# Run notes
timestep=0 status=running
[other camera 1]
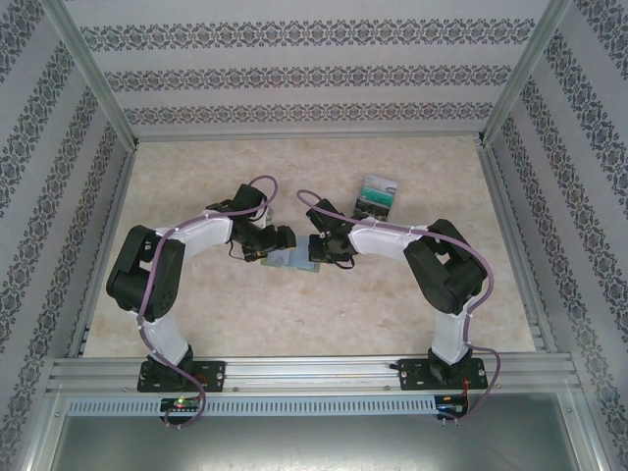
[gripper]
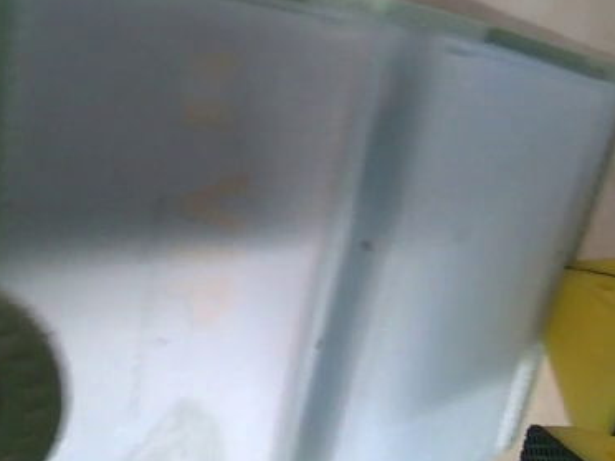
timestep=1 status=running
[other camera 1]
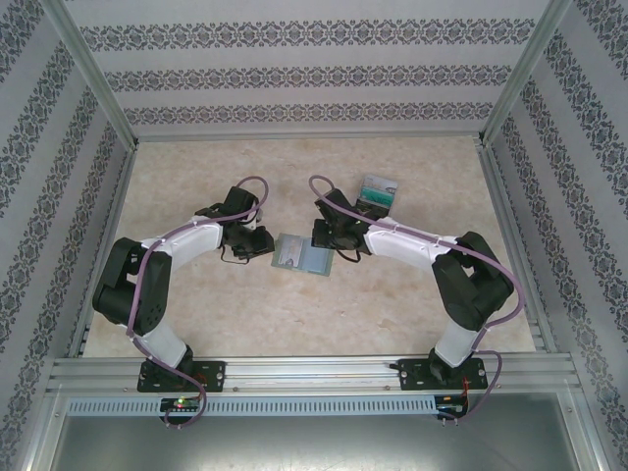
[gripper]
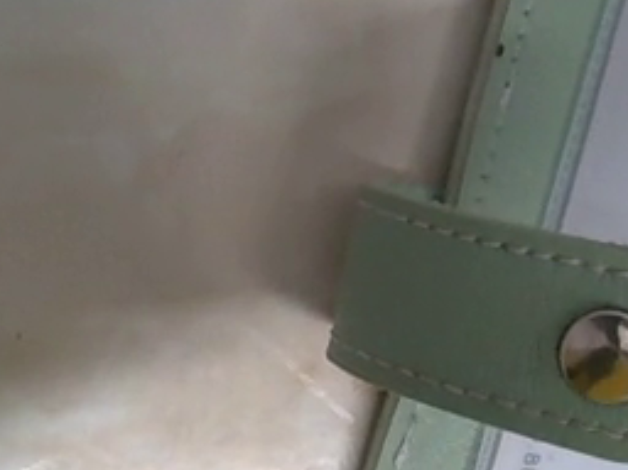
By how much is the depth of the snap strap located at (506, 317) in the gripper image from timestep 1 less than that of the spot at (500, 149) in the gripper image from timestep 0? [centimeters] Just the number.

3.2

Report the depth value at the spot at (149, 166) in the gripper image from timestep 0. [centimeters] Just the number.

9.6

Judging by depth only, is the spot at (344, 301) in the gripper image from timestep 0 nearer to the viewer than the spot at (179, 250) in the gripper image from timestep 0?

no

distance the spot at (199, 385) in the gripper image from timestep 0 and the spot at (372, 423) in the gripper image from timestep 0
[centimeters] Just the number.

4.3

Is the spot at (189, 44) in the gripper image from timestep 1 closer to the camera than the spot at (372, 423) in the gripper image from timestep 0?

yes

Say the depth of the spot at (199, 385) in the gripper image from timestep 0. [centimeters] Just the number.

11.3

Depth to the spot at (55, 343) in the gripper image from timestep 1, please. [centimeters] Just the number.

11.3

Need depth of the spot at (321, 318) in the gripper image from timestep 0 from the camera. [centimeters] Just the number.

12.5

